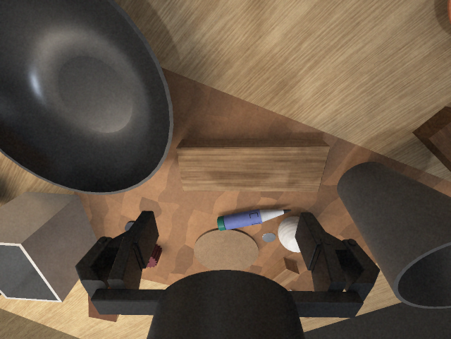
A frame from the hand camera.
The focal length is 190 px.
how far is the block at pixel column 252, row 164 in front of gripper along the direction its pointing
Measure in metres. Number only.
0.058

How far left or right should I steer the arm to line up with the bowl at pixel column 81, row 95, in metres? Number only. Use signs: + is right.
-0.141

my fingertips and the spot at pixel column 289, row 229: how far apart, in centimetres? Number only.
11.1

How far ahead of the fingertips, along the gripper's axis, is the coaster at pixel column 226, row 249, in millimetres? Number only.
82

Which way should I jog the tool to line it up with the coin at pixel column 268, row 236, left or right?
right

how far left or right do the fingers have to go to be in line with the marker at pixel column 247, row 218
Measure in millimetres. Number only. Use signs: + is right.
+26

